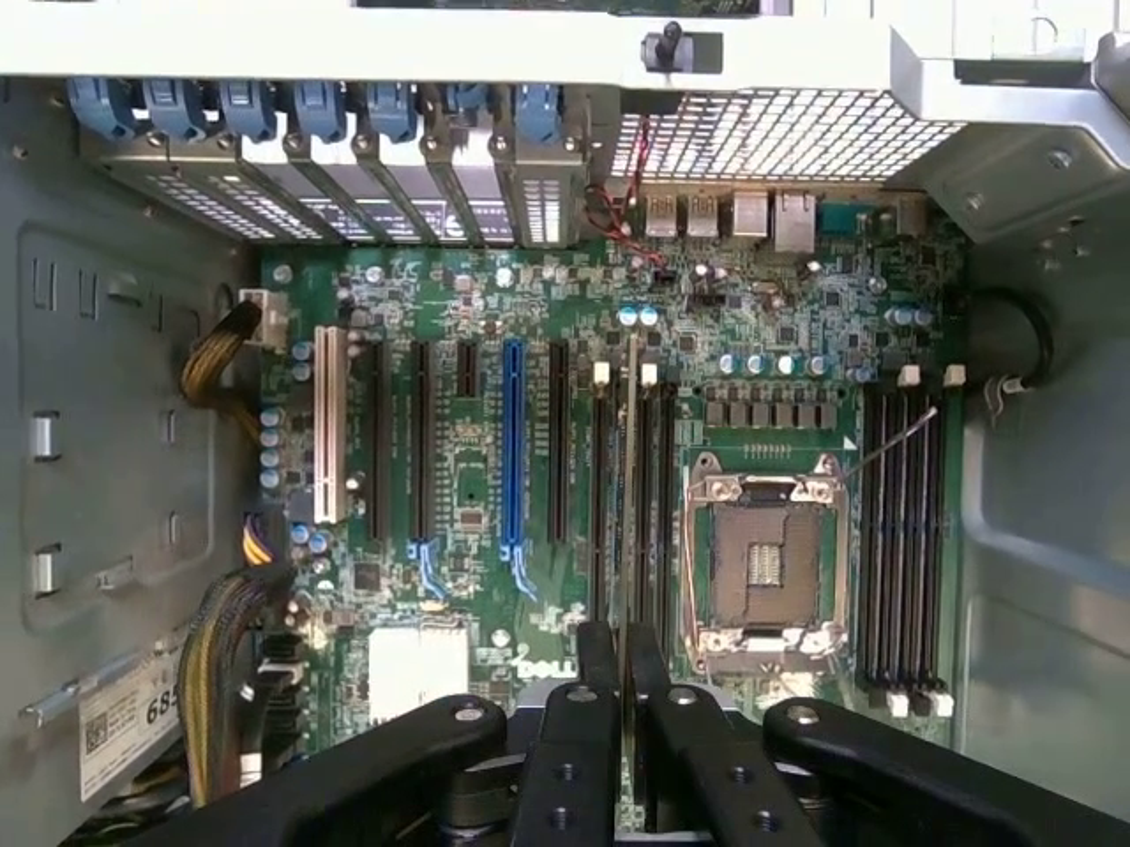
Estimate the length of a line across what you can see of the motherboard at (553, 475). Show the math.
Physical size ≈ 31.8 cm
Opposite edges: (261, 480), (960, 470)
Size in pixels = sqrt((960 - 261)^2 + (480 - 470)^2) = 699 px
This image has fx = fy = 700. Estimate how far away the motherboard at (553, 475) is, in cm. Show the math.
Depth = focal length * physical size / size in pixels = 700 * 31.8 / 699 = 31.8 cm
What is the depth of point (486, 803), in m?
0.095
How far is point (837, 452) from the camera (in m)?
0.319
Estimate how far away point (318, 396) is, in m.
0.301
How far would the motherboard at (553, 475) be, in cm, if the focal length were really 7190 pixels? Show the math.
Depth = focal length * physical size / size in pixels = 7190 * 31.8 / 699 = 327.1 cm
